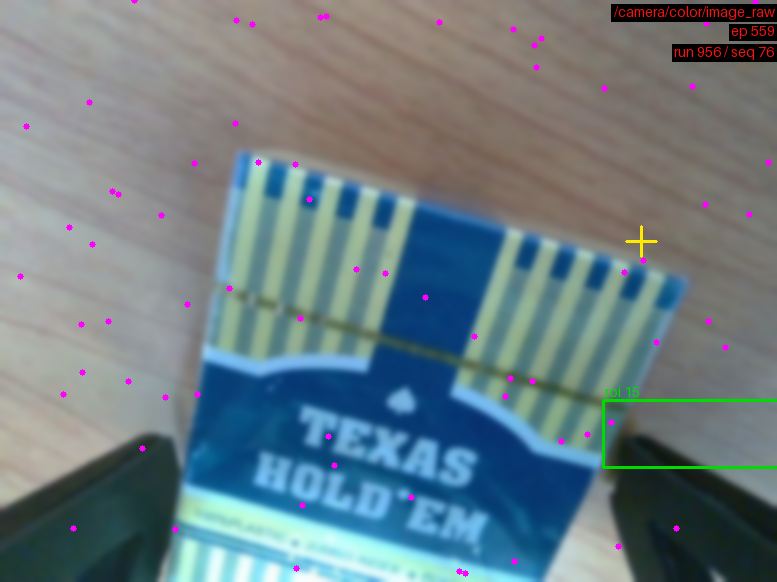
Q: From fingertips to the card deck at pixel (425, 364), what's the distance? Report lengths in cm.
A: 3.5
